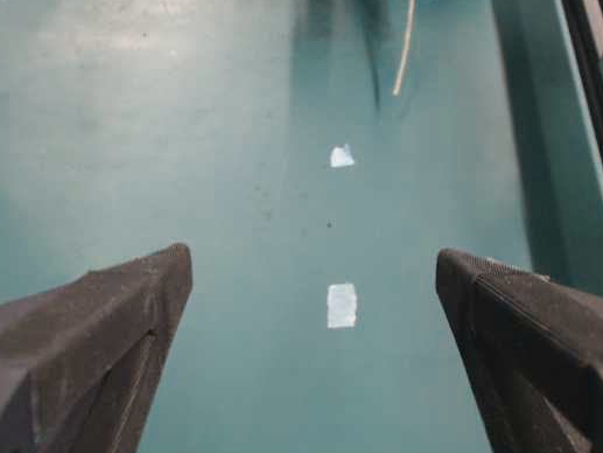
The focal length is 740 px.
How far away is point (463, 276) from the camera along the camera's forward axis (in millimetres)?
141

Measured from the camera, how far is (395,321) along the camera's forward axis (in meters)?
0.255

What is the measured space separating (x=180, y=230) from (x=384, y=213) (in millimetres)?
77

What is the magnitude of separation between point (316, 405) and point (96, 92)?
6.67 inches

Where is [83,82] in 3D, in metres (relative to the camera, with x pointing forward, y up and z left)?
(0.323, 0.063, 0.095)

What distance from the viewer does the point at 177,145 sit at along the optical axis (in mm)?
302

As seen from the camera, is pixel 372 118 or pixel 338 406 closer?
pixel 338 406

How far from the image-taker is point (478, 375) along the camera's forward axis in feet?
0.452

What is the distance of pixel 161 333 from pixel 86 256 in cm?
13.8

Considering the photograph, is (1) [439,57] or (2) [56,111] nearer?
(2) [56,111]

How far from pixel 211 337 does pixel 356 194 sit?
0.082 m

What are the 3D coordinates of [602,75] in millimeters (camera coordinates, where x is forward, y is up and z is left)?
(281, 57, -114)

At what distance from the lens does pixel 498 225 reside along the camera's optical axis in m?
0.282

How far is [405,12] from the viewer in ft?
1.182

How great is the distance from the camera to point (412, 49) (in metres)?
0.343

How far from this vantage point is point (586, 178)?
11.71 inches

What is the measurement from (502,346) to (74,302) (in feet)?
0.233

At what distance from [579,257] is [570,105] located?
3.24 inches

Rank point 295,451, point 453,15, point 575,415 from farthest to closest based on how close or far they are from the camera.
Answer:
point 453,15 → point 295,451 → point 575,415

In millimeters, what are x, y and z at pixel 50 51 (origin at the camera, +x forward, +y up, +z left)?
(334, 79, 113)

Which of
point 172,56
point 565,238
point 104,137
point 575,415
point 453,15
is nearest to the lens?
point 575,415

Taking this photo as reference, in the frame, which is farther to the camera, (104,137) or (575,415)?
(104,137)

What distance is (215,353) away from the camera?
245 mm
